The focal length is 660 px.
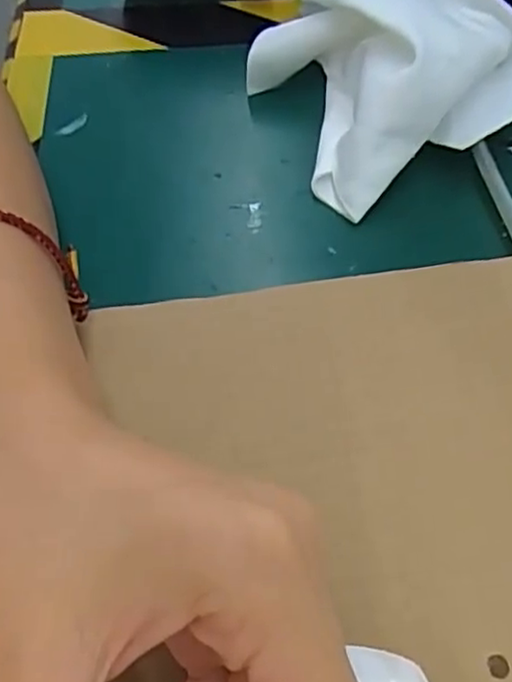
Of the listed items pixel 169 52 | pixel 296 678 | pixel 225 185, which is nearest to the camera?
pixel 296 678

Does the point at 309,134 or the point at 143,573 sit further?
the point at 309,134

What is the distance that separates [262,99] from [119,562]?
0.801 feet

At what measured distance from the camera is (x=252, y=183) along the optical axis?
279 mm

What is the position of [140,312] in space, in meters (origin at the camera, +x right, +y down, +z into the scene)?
(-0.042, -0.010, 0.243)

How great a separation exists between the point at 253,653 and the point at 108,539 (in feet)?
0.114

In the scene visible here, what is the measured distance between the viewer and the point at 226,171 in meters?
0.286

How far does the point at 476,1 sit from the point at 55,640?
0.953 feet

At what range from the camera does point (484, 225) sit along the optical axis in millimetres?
257

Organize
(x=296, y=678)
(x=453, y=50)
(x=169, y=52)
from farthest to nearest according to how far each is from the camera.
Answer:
1. (x=169, y=52)
2. (x=453, y=50)
3. (x=296, y=678)

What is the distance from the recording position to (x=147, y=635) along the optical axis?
12.5 cm

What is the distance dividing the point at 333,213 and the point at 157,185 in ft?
0.263

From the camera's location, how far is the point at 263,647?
11.8cm

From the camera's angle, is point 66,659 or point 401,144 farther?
point 401,144

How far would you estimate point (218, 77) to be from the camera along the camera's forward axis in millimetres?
326

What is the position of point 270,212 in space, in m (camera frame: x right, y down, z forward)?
(0.006, -0.052, 0.270)

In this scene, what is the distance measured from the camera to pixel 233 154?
0.967ft

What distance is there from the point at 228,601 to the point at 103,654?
0.088ft

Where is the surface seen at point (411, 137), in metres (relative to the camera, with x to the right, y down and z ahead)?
(0.061, -0.080, 0.257)

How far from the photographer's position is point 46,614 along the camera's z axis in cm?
12.3

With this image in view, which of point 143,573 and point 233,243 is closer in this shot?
point 143,573

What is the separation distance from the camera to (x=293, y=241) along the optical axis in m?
0.260

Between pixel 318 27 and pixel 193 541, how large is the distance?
0.245m
